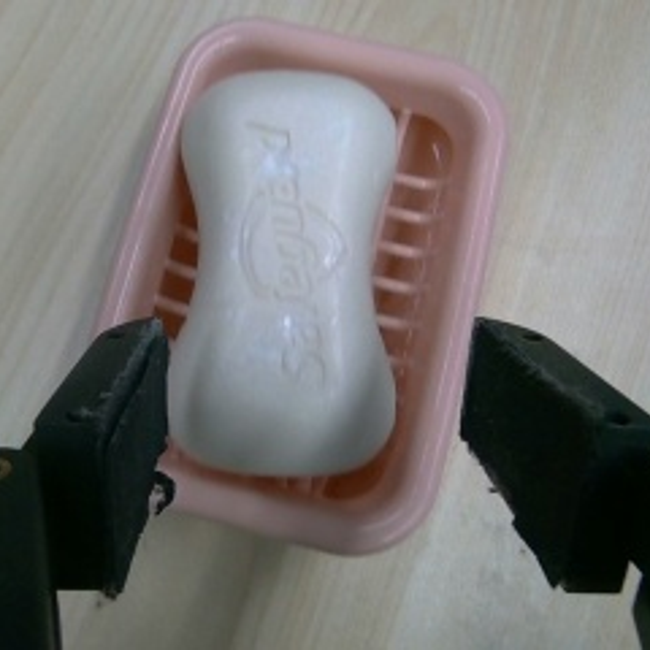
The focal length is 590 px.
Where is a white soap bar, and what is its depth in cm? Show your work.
Location: (288, 272)
Edge pixels: (280, 475), (284, 71)
Span in the image = sqrt((284 - 280)^2 + (475 - 71)^2) = 404 px
Physical span: about 8.8 cm
Distance = focal length * physical span / span in the image = 590 * 8.8 / 404 = 12.9 cm
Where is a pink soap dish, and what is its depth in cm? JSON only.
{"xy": [464, 174], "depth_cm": 14.6}
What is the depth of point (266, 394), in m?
0.12
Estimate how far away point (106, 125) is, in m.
0.18
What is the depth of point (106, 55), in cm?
18.2
